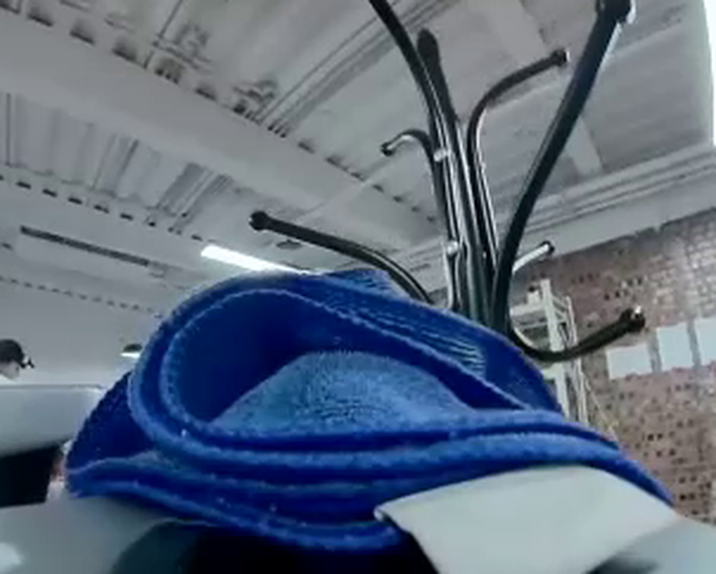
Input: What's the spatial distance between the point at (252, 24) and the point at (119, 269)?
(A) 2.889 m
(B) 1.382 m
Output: A
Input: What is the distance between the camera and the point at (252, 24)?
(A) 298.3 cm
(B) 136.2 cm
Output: B
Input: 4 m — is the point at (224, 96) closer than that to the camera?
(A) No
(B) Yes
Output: B
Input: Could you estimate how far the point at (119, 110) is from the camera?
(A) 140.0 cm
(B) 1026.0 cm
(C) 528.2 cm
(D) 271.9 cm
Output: A
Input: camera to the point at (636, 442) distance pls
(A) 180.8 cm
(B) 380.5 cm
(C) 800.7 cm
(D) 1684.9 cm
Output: A
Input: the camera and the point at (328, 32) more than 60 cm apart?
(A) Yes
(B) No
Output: A
